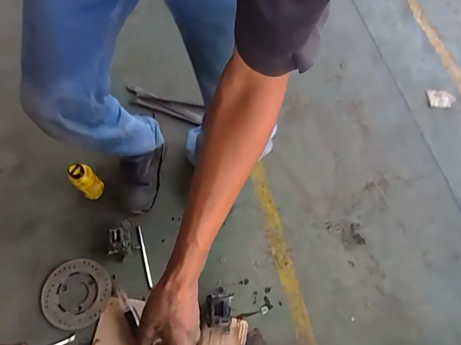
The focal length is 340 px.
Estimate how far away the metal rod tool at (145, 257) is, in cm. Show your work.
Opposite edges: (138, 225), (151, 289)
Physical span parallel to the image plane ≈ 18.3 cm
Span in pixels = √((151 − 138)² + (289 − 225)²) = 65 px
Distance = focal length × physical span ÷ span in pixels = 340 × 18.3 ÷ 65 = 95.7 cm
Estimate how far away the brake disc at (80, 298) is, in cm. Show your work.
Opposite edges: (76, 258), (75, 330)
Physical span parallel to the image plane ≈ 19.2 cm
Span in pixels = √((76 − 75)² + (330 − 258)²) = 72 px
Distance = focal length × physical span ÷ span in pixels = 340 × 19.2 ÷ 72 = 90.7 cm
